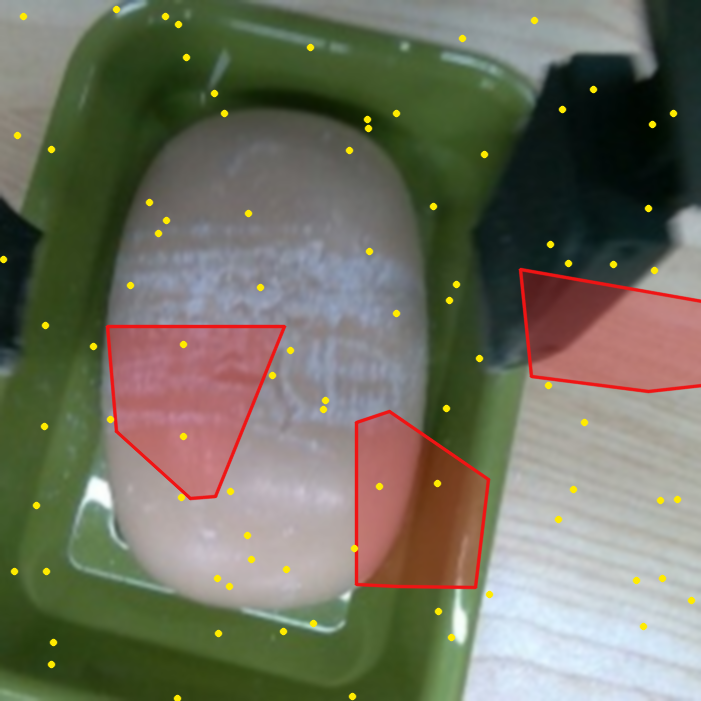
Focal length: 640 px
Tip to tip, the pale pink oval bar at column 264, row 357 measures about 2.7 inches.
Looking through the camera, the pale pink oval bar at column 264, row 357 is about 3.1 inches away.
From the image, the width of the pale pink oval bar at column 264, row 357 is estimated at 1.7 inches.
